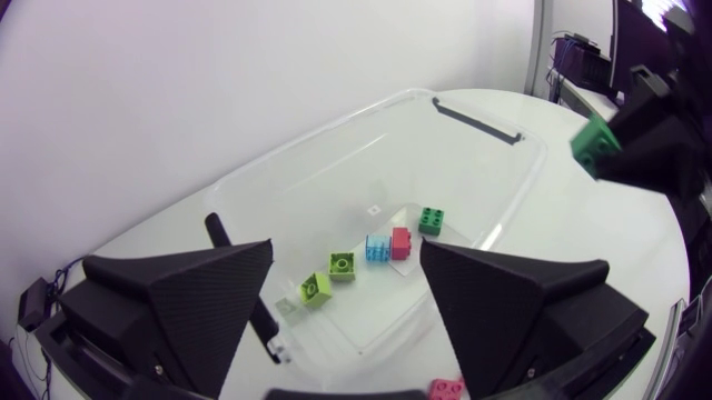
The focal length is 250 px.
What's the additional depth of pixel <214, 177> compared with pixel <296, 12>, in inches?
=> Around 3.7 inches.
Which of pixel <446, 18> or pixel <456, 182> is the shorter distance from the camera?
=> Pixel <456, 182>.
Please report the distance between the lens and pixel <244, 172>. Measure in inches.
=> Around 8.2 inches.
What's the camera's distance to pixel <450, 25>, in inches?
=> Around 24.4 inches.
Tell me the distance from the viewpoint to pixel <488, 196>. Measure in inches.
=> Around 11.2 inches.
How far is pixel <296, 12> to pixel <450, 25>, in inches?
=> Around 19.3 inches.
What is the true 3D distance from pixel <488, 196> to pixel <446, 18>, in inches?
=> Around 24.0 inches.
